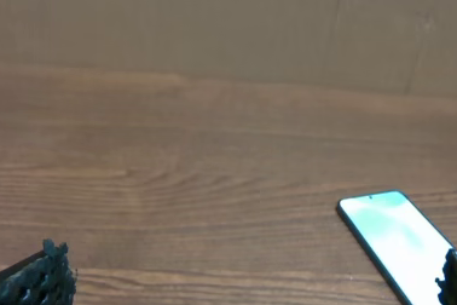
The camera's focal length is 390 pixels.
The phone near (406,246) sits 10.9in from the gripper's fingertips.
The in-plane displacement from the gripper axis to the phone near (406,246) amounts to 4.9in to the right and 6.4in down.
